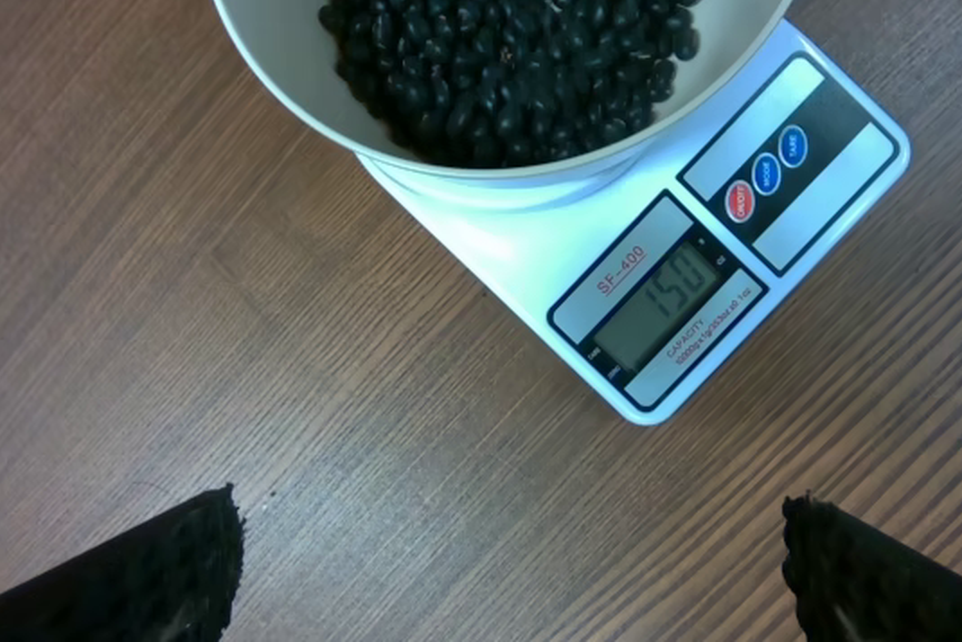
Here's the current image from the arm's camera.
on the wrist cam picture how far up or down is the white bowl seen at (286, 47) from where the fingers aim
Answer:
6.9 centimeters up
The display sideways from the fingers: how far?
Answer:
5.5 centimeters right
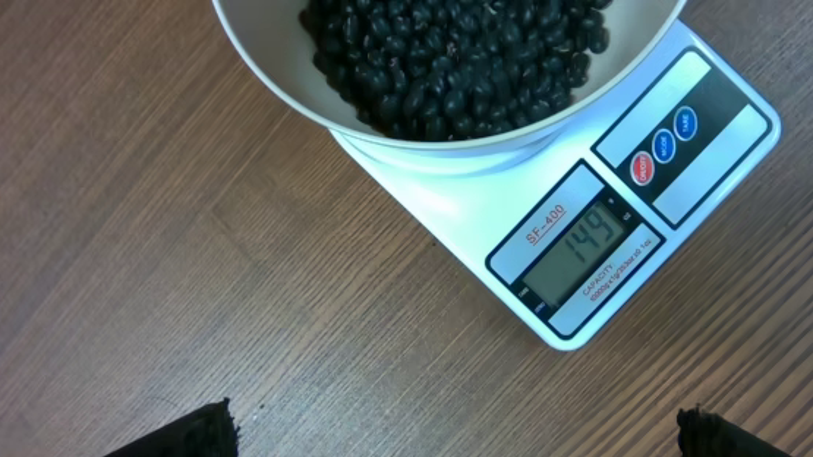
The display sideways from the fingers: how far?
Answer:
5.9 centimeters right
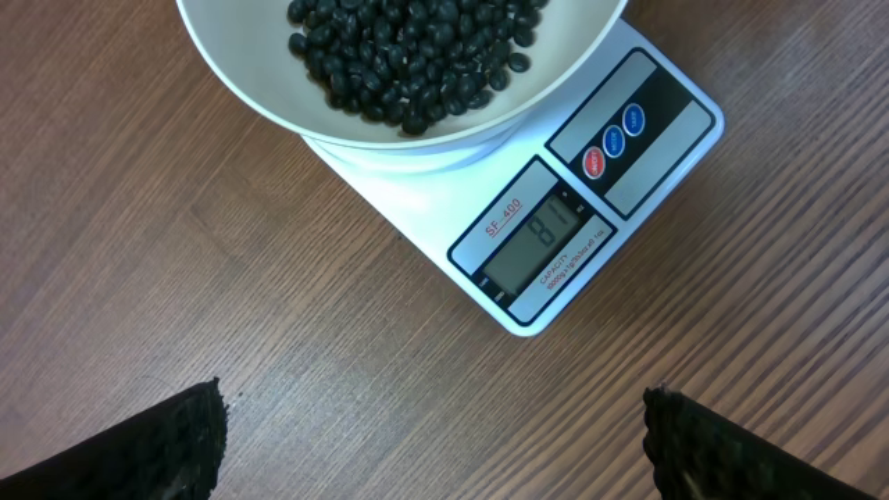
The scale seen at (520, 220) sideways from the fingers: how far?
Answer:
3.7 centimeters right
